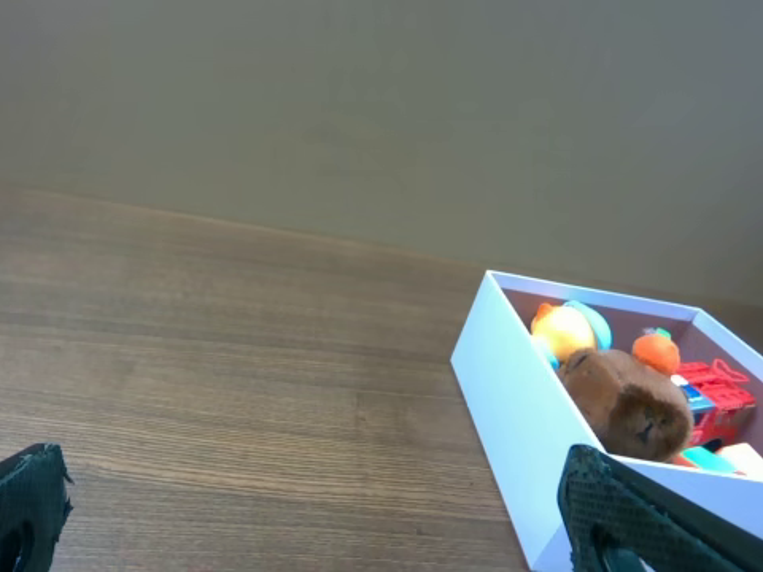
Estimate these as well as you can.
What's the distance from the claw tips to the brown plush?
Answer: 9.5 inches
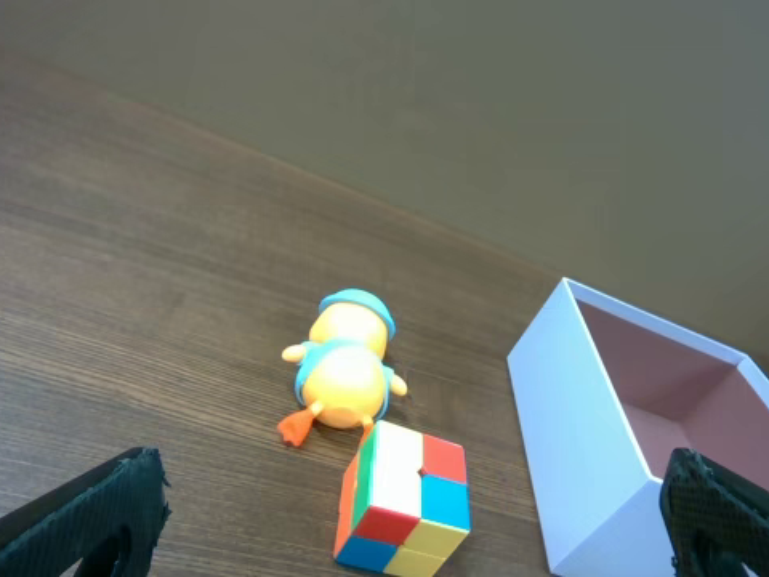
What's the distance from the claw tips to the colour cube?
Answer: 5.7 inches
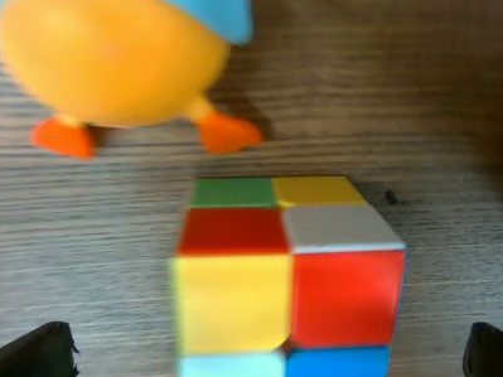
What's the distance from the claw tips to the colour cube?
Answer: 0.9 inches
